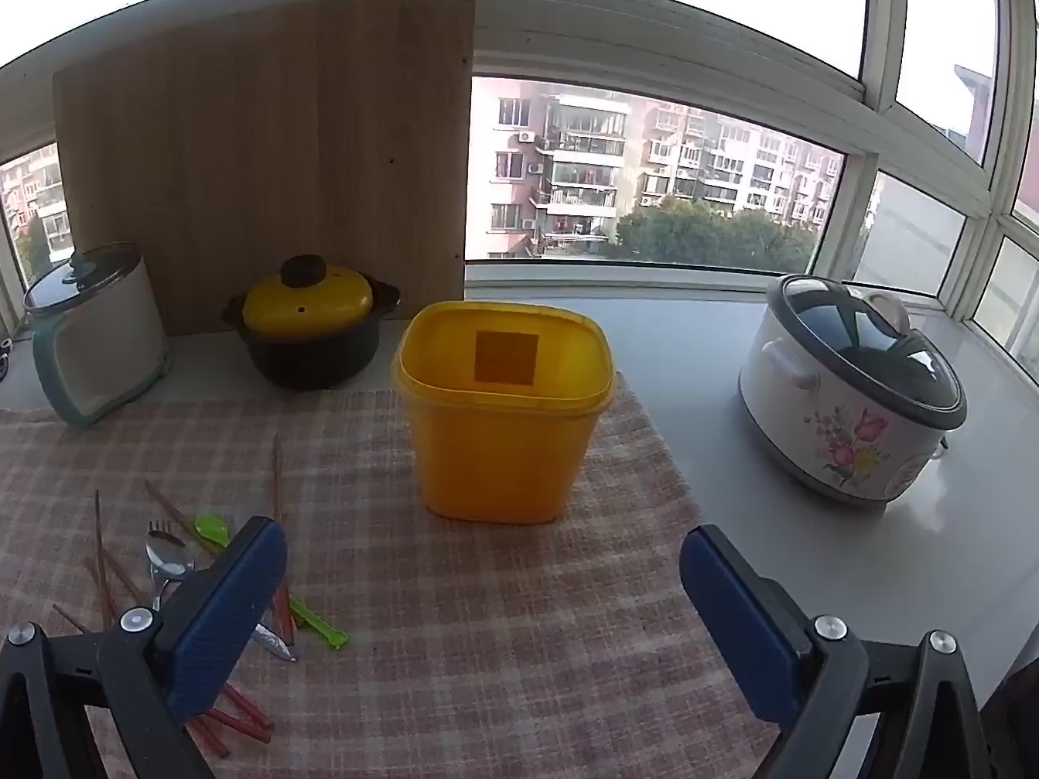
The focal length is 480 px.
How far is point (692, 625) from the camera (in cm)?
29.8
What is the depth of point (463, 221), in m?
0.56
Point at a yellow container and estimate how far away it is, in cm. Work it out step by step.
Pixel: (533, 380)
Edges: (495, 521), (508, 303)
Apparent size = √((508 − 495)² + (521 − 303)²) = 218 px
True size ≈ 16.9 cm
Distance from the camera = focal length × true size ÷ apparent size = 480 × 16.9 ÷ 218 = 37.2 cm
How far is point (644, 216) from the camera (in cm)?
69.6
